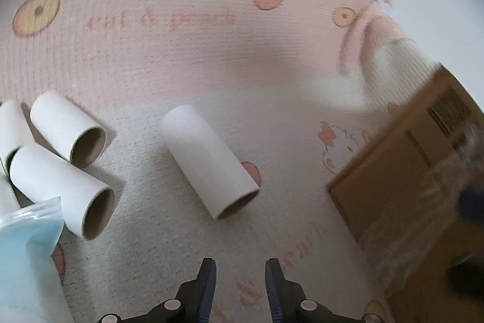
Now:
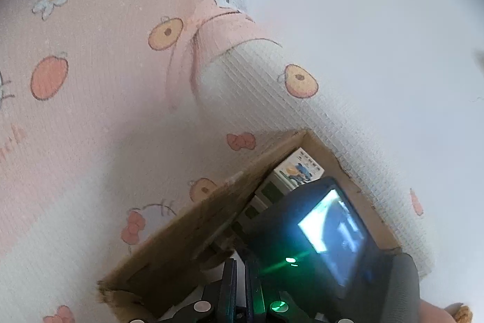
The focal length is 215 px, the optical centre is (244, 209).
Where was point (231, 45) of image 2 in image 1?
[398, 38]
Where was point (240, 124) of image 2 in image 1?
[401, 95]
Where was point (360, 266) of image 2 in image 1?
moved
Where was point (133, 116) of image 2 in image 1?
[316, 64]
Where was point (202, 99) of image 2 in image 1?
[370, 71]
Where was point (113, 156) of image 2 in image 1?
[301, 83]
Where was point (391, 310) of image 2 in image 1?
on the gripper
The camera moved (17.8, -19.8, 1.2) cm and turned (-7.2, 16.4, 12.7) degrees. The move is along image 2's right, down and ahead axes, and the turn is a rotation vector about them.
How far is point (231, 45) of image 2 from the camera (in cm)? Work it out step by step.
In image 1: (398, 38)
Lens distortion: too large to triangulate
Depth ≈ 25.2 cm
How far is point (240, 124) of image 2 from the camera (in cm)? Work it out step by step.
In image 1: (401, 95)
Lens distortion: too large to triangulate
Depth ≈ 33.5 cm
